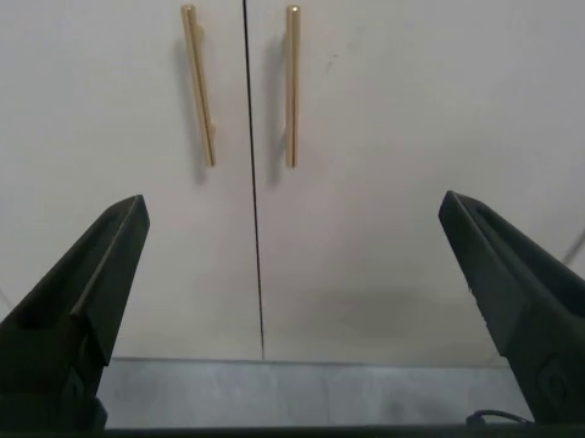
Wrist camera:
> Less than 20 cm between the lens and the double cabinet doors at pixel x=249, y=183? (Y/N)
N.
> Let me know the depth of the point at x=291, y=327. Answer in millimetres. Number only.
580
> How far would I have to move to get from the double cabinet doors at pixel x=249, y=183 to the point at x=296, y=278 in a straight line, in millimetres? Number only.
163
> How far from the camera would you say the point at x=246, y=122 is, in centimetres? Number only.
34
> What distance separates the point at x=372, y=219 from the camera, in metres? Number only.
0.43
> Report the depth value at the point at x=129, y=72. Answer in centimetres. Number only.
30
